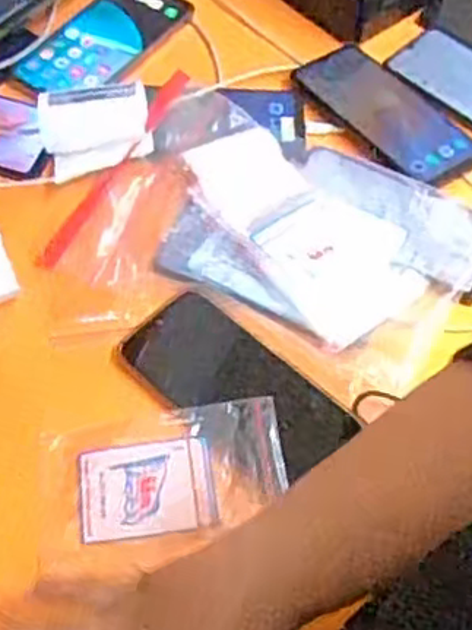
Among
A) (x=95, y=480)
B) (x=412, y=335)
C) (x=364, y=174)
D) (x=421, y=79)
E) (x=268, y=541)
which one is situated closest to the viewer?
(x=268, y=541)

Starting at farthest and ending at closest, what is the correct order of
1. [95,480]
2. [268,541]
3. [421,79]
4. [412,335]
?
1. [421,79]
2. [412,335]
3. [95,480]
4. [268,541]

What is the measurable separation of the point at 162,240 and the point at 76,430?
0.156 m

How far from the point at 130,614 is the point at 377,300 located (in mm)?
284

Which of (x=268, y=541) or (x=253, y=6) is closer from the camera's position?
(x=268, y=541)

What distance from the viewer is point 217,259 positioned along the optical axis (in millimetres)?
633

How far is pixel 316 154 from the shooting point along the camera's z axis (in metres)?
0.689

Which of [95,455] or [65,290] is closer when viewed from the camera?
[95,455]

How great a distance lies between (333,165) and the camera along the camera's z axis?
0.683 meters

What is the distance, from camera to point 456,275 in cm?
63.9

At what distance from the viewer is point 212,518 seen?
0.534 metres

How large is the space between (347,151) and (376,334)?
171 millimetres

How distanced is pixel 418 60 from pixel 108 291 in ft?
1.183

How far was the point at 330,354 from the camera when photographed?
596 millimetres

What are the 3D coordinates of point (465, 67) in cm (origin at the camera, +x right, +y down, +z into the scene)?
(19.8, -21.3, 77.0)

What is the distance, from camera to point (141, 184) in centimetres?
65.7

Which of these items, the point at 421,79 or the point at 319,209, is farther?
the point at 421,79

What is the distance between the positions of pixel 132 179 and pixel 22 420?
8.03 inches

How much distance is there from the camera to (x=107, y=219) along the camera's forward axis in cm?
64.3

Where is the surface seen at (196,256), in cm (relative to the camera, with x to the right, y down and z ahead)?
(-2.9, -4.3, 63.3)

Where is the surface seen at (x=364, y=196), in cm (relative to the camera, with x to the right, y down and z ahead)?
(9.7, -8.9, 66.6)

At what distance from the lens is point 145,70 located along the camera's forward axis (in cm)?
75.6

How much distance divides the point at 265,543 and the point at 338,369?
0.170m
